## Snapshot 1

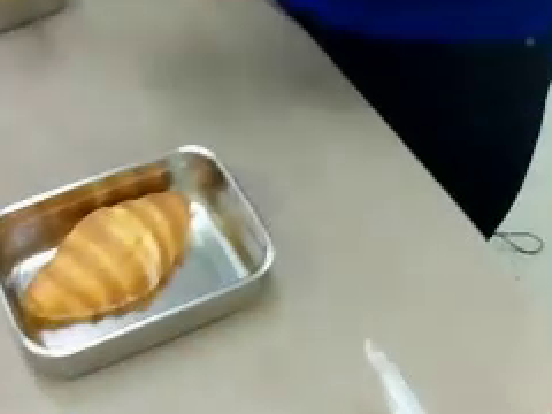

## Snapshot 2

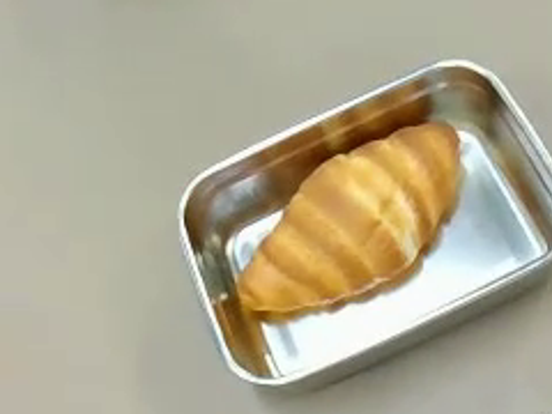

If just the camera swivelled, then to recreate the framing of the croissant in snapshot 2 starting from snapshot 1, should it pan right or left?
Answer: Left
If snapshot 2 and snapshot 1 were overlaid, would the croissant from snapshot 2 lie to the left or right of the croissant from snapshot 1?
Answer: Right
